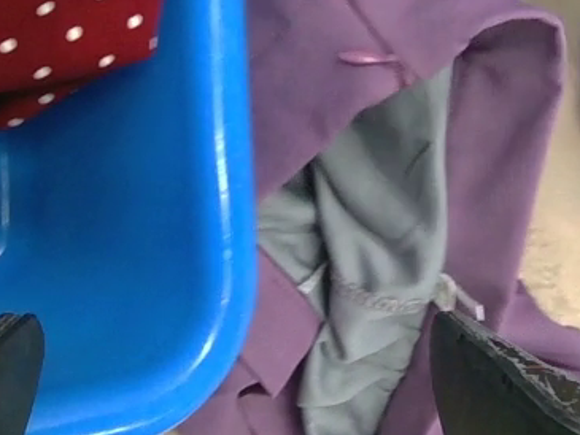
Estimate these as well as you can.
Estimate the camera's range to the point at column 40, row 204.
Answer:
255 millimeters
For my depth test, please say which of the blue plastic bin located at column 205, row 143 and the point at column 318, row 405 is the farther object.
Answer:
The point at column 318, row 405
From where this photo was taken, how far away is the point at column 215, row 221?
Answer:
187 millimeters
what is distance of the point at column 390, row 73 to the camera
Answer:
201 millimeters
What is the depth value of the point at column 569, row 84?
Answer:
534 millimeters
